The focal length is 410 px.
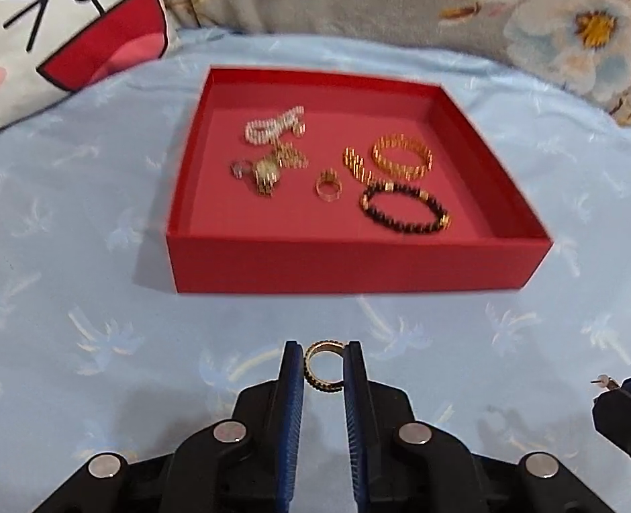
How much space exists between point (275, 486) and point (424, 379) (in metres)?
0.168

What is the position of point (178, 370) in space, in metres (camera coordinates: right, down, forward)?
(-0.072, 0.060, 0.204)

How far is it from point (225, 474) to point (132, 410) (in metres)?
0.140

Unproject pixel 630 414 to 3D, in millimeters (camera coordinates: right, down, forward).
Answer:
(110, 56, 106)

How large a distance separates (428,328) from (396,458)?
0.180 m

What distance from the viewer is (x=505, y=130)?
1.406 feet

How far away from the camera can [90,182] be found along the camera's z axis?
0.295m

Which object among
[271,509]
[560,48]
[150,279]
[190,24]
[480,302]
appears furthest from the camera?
[190,24]

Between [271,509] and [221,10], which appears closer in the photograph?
[271,509]

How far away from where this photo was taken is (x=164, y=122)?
0.367 meters

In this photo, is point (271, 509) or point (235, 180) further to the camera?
point (235, 180)

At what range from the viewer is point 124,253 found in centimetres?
25.3

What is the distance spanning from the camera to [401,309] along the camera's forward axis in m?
0.253

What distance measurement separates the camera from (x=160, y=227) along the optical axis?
272 mm

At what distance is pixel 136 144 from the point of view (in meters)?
0.336

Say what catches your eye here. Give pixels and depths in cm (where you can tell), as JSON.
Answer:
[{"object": "black bead bracelet", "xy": [405, 206]}, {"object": "gold bangle", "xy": [403, 154]}, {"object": "pearl bracelet", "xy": [274, 124]}, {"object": "gold watch", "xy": [268, 172], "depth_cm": 31.0}, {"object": "red tray", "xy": [356, 272], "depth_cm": 23.9}, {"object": "gold hoop earring", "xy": [323, 364]}]

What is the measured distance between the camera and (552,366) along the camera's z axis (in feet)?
0.764

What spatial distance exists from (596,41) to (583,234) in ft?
1.041
